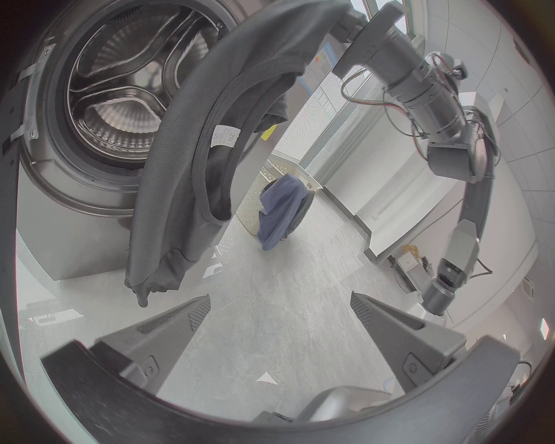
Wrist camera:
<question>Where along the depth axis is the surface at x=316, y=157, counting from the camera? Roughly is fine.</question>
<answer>~175 cm</answer>
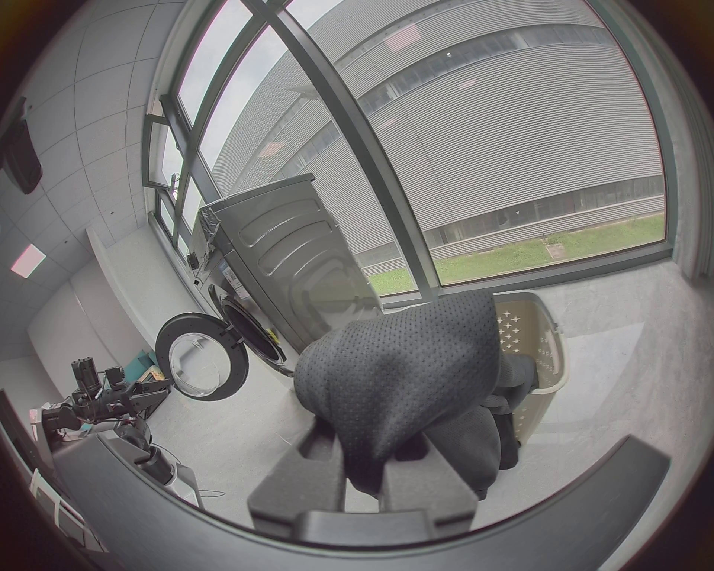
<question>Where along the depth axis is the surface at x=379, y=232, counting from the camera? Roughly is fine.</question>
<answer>~103 cm</answer>
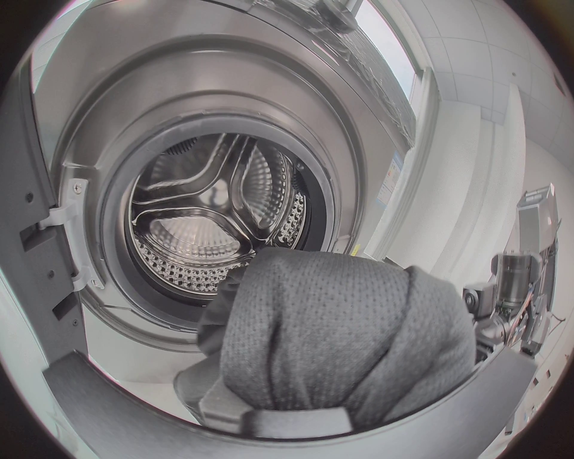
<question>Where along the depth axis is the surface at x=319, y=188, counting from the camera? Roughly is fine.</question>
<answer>~21 cm</answer>
